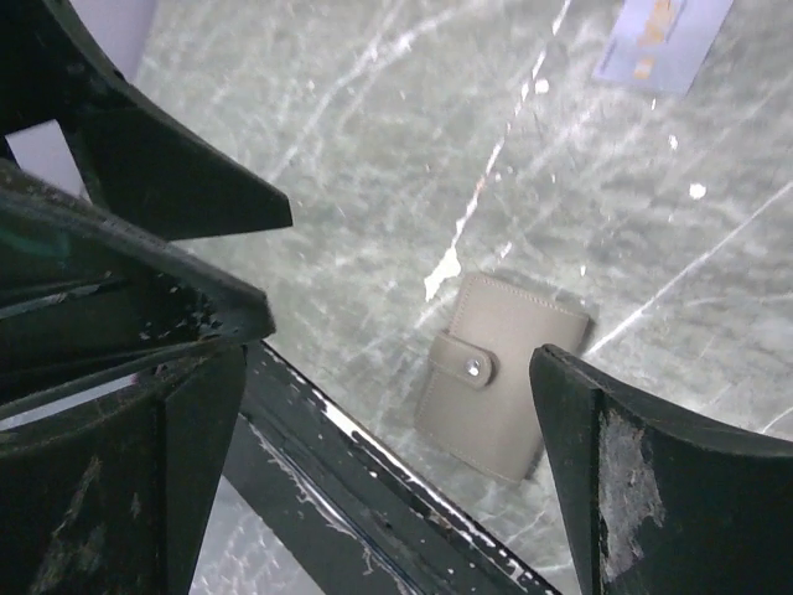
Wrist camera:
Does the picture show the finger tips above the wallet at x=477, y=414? yes
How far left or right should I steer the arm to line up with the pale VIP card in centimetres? right: 14.3 cm
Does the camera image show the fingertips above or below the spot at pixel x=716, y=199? below
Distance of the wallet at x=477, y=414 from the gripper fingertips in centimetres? roughly 14.8 cm
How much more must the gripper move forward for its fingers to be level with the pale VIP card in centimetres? roughly 19.4 cm
